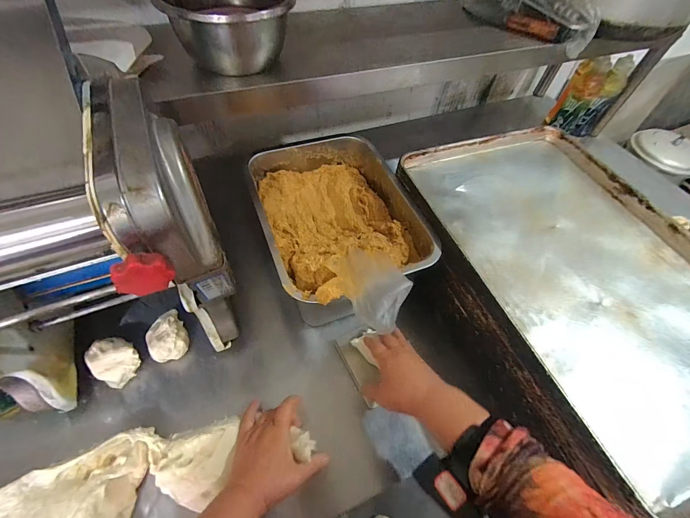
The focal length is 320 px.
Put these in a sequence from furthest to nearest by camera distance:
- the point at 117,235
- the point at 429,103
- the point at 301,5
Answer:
1. the point at 429,103
2. the point at 301,5
3. the point at 117,235

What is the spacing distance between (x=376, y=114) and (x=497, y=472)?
92.3 cm

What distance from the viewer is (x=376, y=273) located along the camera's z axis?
45.1 cm

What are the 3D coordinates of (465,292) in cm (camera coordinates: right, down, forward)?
(18.7, 5.2, 49.6)

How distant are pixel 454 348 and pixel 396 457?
20.3 centimetres

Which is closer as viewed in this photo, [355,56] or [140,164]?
[140,164]

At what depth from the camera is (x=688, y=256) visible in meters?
0.54

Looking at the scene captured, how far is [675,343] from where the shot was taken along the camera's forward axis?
1.512 feet

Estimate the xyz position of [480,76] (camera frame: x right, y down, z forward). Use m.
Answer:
(0.426, -0.573, 1.003)

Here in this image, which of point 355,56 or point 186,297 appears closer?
point 186,297

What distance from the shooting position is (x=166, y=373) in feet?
1.69

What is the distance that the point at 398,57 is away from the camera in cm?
57.4

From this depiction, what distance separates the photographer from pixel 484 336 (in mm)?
484

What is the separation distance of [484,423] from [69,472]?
504 millimetres

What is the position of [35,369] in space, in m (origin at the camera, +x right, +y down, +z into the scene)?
(-0.388, 0.138, 0.401)

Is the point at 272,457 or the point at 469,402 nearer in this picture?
the point at 469,402

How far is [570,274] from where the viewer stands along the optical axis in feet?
1.67

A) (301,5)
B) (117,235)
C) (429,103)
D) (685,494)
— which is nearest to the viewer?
(117,235)

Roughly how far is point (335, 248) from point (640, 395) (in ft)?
1.45

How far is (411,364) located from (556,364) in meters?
0.20

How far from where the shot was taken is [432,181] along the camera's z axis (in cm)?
61.0

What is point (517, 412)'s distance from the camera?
46.1 centimetres

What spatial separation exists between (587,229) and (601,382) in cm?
28.3
